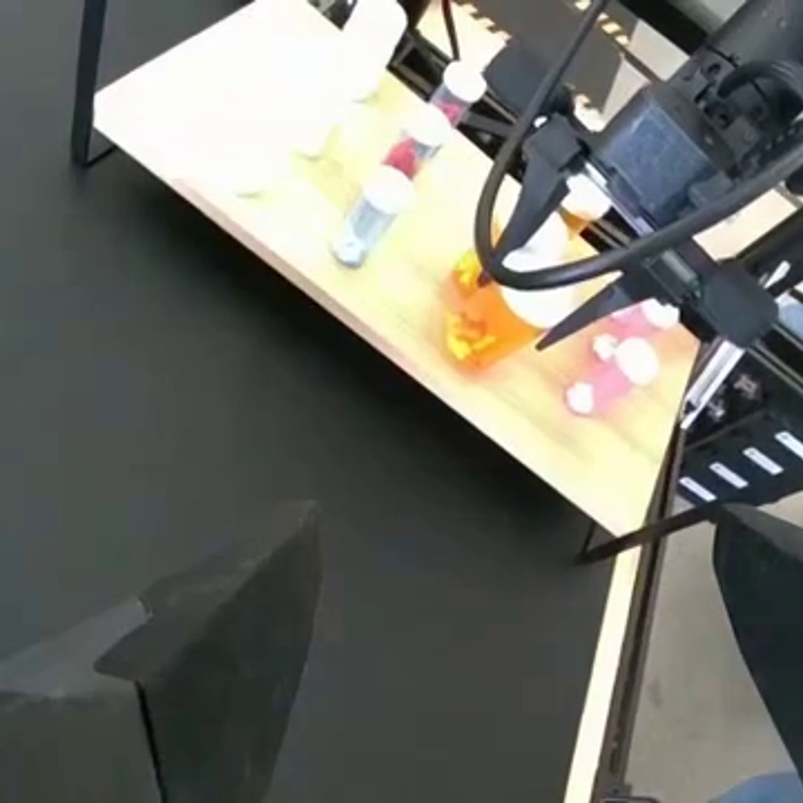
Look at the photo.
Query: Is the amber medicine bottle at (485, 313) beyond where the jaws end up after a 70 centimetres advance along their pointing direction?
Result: no
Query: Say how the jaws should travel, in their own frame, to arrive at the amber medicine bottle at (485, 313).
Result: right: 0.5 centimetres; down: 3.6 centimetres; forward: 31.5 centimetres
